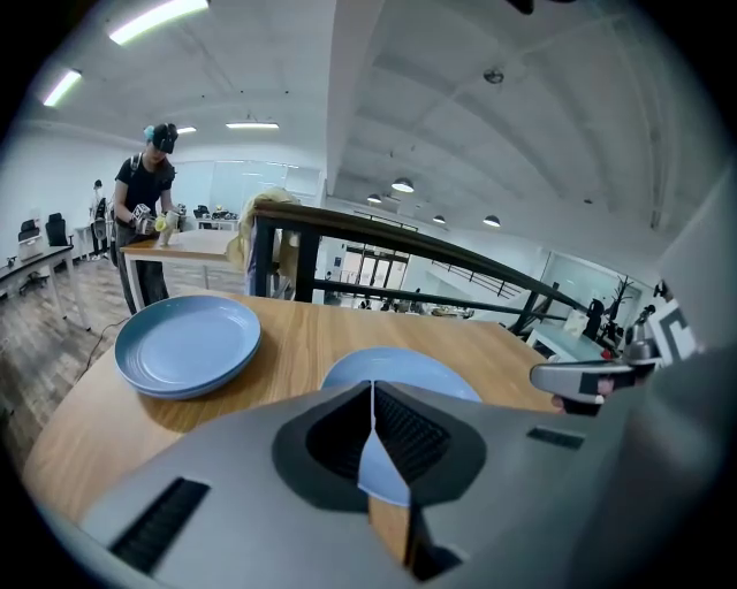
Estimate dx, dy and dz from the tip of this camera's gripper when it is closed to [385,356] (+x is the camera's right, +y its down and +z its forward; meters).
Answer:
(0.022, 0.055, 0.189)

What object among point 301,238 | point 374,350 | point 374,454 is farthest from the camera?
point 301,238

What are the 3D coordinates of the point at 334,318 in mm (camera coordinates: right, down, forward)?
(-86, 56, 427)

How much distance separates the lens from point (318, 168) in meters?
3.700

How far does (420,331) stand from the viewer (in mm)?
460

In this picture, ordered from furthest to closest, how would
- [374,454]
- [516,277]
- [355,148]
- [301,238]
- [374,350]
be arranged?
[355,148] → [516,277] → [301,238] → [374,350] → [374,454]

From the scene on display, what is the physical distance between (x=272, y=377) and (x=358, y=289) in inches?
17.15

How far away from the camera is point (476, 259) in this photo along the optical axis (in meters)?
0.643

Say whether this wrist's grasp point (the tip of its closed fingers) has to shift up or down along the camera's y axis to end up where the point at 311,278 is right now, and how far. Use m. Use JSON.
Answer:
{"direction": "up", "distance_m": 0.109}

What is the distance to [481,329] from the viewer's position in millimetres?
569

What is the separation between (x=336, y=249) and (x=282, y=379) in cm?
609.2

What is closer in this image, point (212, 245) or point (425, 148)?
point (212, 245)

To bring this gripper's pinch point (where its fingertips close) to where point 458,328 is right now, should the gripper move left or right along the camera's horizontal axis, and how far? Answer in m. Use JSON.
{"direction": "right", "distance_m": 0.294}

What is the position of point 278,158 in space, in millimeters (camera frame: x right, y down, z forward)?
(-2216, -3390, 3277)

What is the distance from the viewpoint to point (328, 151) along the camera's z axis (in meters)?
2.245

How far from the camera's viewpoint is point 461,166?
11.067 feet

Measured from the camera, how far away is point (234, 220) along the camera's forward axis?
9.395ft

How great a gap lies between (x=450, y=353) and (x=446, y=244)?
0.399 metres

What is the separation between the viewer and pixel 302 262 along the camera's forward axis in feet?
1.714

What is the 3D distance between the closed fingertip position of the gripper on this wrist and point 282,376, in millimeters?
196

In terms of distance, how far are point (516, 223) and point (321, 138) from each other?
610.2cm

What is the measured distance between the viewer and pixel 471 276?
223.76 inches

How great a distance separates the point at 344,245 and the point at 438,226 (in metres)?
3.932

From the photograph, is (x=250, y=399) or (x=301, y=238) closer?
(x=250, y=399)

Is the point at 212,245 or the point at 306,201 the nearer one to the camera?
the point at 212,245

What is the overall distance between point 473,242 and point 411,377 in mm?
7100

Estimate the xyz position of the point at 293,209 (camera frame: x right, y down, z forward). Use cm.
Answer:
(-21.7, -24.8, 44.3)
